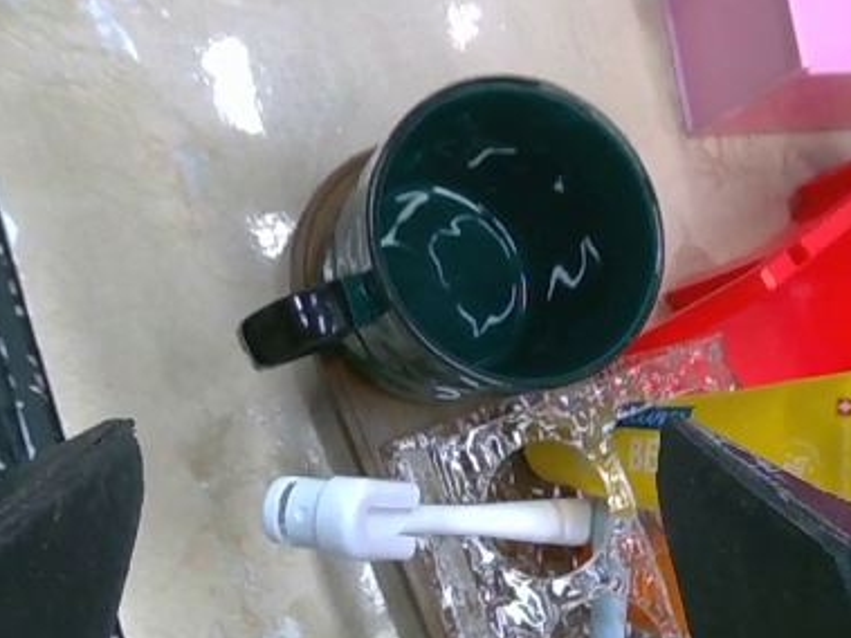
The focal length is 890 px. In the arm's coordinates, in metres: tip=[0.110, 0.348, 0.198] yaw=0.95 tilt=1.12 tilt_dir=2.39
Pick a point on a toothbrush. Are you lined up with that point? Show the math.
Toothbrush: pixel (367, 520)
Where the gripper would land, going straight down: (267, 488)
Error right in the picture ≈ 0.001 m
Error up in the picture ≈ -0.013 m
Picture right, in the arm's axes = (cos(yaw), sin(yaw)) = (cos(0.95), sin(0.95)) = (0.582, 0.813)
Picture up, in the arm's axes = (-sin(yaw), cos(yaw)) = (-0.813, 0.582)
Move = error right × picture right + error up × picture up = 0.001 × (0.582, 0.813) + (-0.013) × (-0.813, 0.582) = (0.011, -0.007) m
Target = tip + move = (0.110, 0.348) + (0.011, -0.007) = (0.121, 0.341) m
Length of the move = √(0.011² + (-0.007)²) = 0.013 m
Lined up (within 0.02 m)? 0.013 < 0.02, so yes
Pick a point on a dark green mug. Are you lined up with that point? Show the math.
Dark green mug: pixel (495, 250)
Where the gripper would land, going straight down: (267, 488)
Error right in the picture ≈ 0.073 m
Error up in the picture ≈ 0.083 m
Picture right, in the arm's axes = (cos(yaw), sin(yaw)) = (cos(0.95), sin(0.95)) = (0.582, 0.813)
Picture up, in the arm's axes = (-sin(yaw), cos(yaw)) = (-0.813, 0.582)
Move = error right × picture right + error up × picture up = 0.073 × (0.582, 0.813) + 0.083 × (-0.813, 0.582) = (-0.025, 0.108) m
Target = tip + move = (0.110, 0.348) + (-0.025, 0.108) = (0.085, 0.456) m
Length of the move = √((-0.025)² + 0.108²) = 0.111 m
Lined up (within 0.02 m)? 0.111 ≥ 0.02, so no
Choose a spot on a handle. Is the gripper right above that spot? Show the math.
Handle: pixel (310, 320)
Where the gripper would land, going straight down: (267, 488)
Error right in the picture ≈ -0.001 m
Error up in the picture ≈ 0.040 m
Picture right, in the arm's axes = (cos(yaw), sin(yaw)) = (cos(0.95), sin(0.95)) = (0.582, 0.813)
Picture up, in the arm's axes = (-sin(yaw), cos(yaw)) = (-0.813, 0.582)
Move = error right × picture right + error up × picture up = -0.001 × (0.582, 0.813) + 0.040 × (-0.813, 0.582) = (-0.033, 0.022) m
Target = tip + move = (0.110, 0.348) + (-0.033, 0.022) = (0.077, 0.370) m
Length of the move = √((-0.033)² + 0.022²) = 0.040 m
Lined up (within 0.02 m)? 0.040 ≥ 0.02, so no
